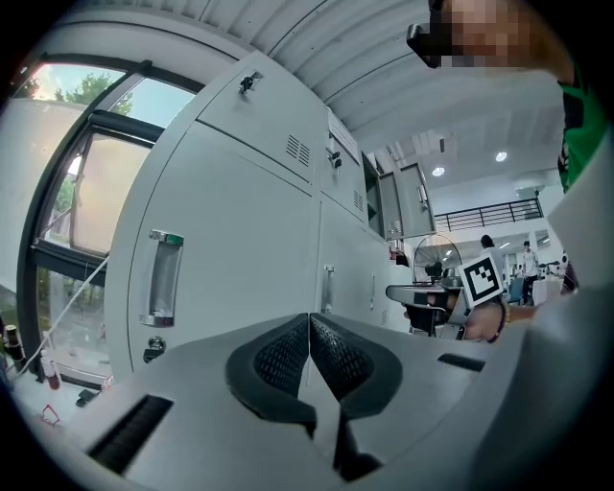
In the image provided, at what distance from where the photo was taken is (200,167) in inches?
6.28

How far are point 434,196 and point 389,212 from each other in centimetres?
643.4

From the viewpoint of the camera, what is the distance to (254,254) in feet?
0.687

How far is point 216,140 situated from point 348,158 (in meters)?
0.477

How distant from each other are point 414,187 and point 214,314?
3.034 feet

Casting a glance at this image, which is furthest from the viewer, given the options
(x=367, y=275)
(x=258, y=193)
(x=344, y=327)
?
(x=367, y=275)

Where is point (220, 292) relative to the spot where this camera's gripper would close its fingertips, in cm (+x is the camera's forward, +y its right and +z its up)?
(5.7, -12.0, -1.0)

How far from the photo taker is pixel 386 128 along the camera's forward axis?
1162 millimetres

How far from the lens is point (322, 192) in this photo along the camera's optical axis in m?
0.350

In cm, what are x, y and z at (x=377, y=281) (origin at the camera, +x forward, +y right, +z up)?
(55.4, 29.3, -15.4)

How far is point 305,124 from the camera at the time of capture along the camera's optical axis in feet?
1.110

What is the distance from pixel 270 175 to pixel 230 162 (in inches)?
2.84

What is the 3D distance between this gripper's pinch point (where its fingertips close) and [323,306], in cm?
21.4

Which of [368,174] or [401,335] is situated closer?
[401,335]

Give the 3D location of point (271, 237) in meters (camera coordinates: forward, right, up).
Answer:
(0.233, -0.058, 0.011)

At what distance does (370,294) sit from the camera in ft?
1.611

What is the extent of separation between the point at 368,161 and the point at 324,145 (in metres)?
0.458

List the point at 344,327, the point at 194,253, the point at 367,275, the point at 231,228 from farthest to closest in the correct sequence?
1. the point at 367,275
2. the point at 231,228
3. the point at 194,253
4. the point at 344,327

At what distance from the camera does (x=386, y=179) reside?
0.769m

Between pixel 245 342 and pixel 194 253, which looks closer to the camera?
pixel 245 342

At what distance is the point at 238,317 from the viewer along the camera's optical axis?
178 mm

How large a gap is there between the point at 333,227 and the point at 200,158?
0.309 metres

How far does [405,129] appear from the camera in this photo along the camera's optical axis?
1.099 meters

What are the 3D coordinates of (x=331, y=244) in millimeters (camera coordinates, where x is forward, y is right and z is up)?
(348, 61, 0)

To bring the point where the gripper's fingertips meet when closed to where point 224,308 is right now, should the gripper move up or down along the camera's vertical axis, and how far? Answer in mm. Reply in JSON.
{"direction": "down", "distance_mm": 32}

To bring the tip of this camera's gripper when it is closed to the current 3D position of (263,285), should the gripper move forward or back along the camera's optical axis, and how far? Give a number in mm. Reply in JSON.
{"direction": "forward", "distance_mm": 103}

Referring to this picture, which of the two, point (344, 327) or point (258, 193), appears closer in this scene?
point (344, 327)
